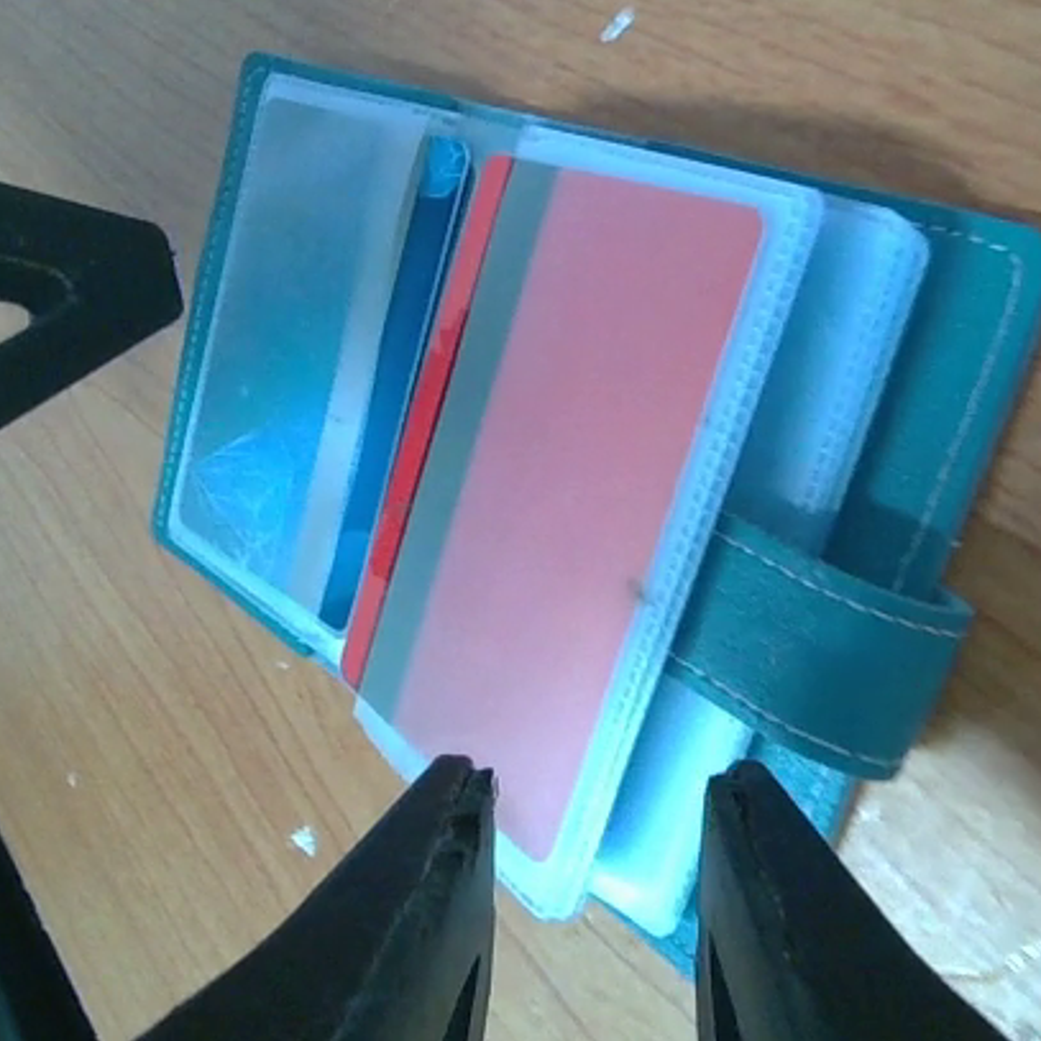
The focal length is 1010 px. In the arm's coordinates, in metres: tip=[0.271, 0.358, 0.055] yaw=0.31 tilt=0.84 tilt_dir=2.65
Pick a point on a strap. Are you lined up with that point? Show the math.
Strap: pixel (817, 656)
Where the gripper would land if it went straight down: (740, 755)
Offset right in the picture ≈ 0.010 m
Offset up in the picture ≈ 0.012 m
Picture right, in the arm's axes = (cos(yaw), sin(yaw)) = (cos(0.31), sin(0.31)) = (0.952, 0.305)
Picture up, in the arm's axes = (-sin(yaw), cos(yaw)) = (-0.305, 0.952)
Move = offset right · picture right + offset up · picture up = 0.010 · (0.952, 0.305) + 0.012 · (-0.305, 0.952) = (0.006, 0.014) m
New position = tip + move = (0.271, 0.358) + (0.006, 0.014) = (0.277, 0.372) m
Length of the move = √(0.006² + 0.014²) = 0.015 m
Lined up (within 0.02 m)? 0.015 < 0.02, so yes
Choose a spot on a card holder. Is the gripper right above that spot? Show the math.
Card holder: pixel (556, 438)
Where the gripper would land if it went straight down: (740, 755)
Offset right in the picture ≈ -0.026 m
Offset up in the picture ≈ 0.038 m
Picture right, in the arm's axes = (cos(yaw), sin(yaw)) = (cos(0.31), sin(0.31)) = (0.952, 0.305)
Picture up, in the arm's axes = (-sin(yaw), cos(yaw)) = (-0.305, 0.952)
Move = offset right · picture right + offset up · picture up = -0.026 · (0.952, 0.305) + 0.038 · (-0.305, 0.952) = (-0.036, 0.028) m
New position = tip + move = (0.271, 0.358) + (-0.036, 0.028) = (0.235, 0.386) m
Length of the move = √((-0.036)² + 0.028²) = 0.046 m
Lined up (within 0.02 m)? 0.046 ≥ 0.02, so no
